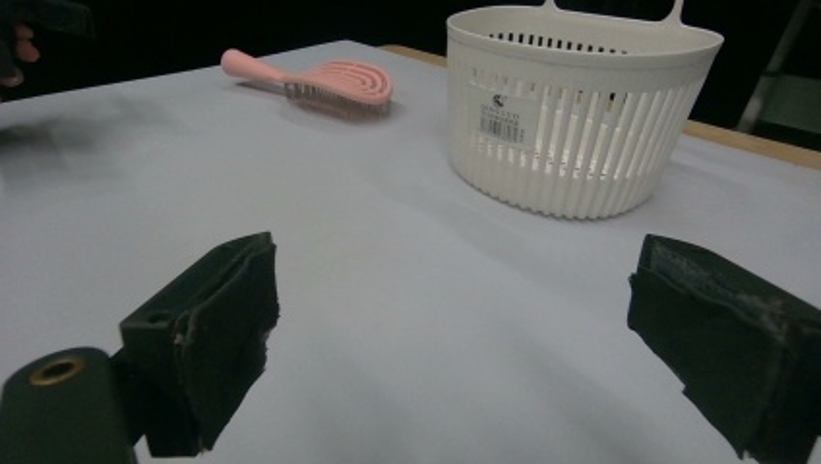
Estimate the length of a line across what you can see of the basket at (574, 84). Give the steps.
Real size ≈ 14.2 cm
Edge pixels: (448, 109), (690, 109)
Size in pixels = 690 - 448 = 242 px
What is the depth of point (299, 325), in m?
0.198
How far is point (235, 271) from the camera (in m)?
0.079
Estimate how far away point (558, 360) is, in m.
0.180
